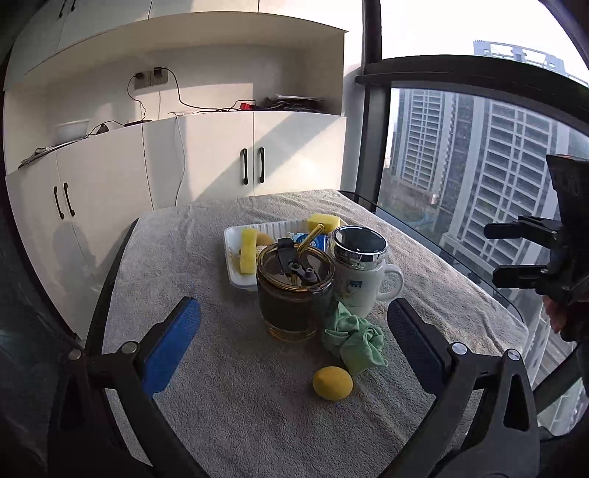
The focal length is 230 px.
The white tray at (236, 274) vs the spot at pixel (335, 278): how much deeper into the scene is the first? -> 7.1cm
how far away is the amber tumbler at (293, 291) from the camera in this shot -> 21.7cm
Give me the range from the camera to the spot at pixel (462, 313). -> 29.9cm
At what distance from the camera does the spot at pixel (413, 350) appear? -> 7.6cm
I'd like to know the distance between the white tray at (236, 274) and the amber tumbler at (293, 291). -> 15.6cm
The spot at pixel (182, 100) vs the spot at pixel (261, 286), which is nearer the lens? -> the spot at pixel (261, 286)
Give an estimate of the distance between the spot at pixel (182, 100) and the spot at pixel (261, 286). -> 107.8cm
